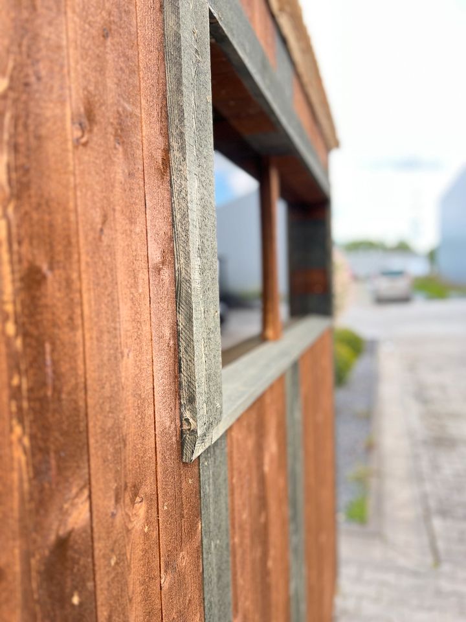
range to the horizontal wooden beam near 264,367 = 2.5 metres
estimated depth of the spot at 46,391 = 1.7 metres
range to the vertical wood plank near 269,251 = 2.9 metres
